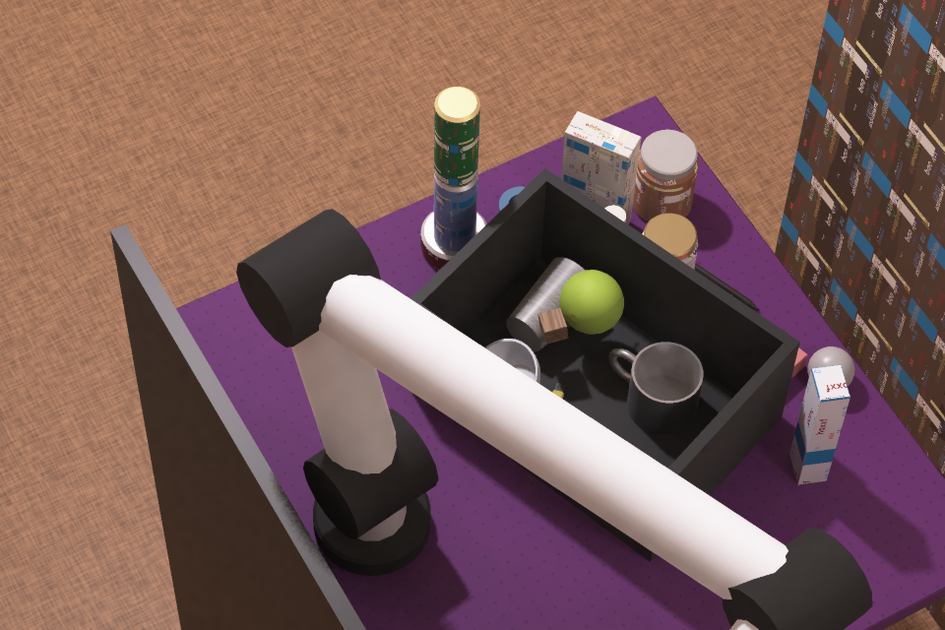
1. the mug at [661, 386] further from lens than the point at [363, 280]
Yep.
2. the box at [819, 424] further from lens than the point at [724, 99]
Nope.
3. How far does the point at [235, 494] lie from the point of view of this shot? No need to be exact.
289 cm.
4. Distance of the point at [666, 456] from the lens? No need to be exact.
299 cm.
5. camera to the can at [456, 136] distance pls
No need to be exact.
290 cm.
